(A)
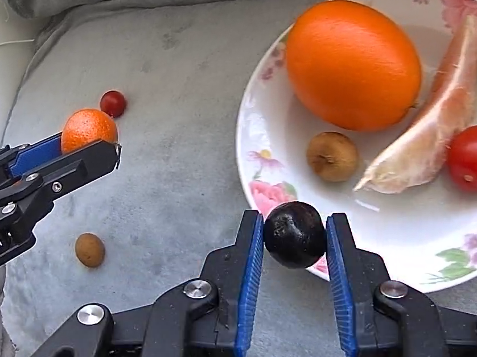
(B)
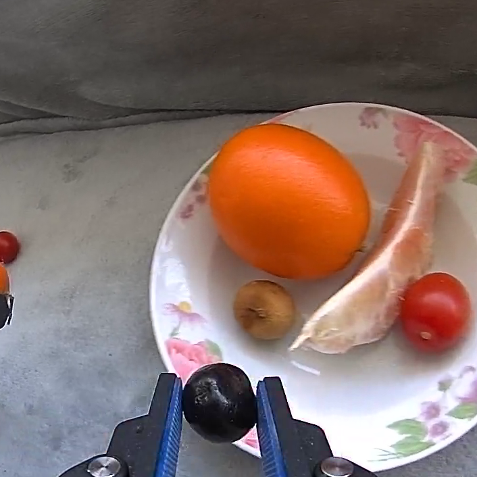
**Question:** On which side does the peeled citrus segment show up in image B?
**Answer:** right

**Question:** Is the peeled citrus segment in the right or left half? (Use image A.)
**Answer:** right

